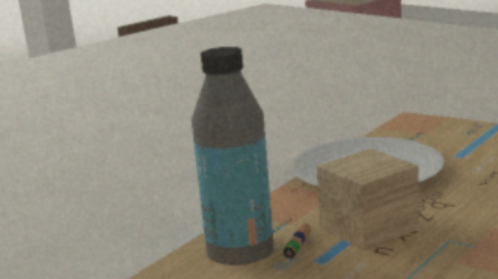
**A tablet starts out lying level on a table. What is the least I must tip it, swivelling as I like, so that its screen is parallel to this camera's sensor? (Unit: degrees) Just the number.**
71

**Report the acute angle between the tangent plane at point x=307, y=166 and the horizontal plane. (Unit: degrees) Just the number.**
21

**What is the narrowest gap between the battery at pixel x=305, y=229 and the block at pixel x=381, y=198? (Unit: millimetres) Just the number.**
12

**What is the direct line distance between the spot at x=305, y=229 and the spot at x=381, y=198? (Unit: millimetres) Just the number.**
66

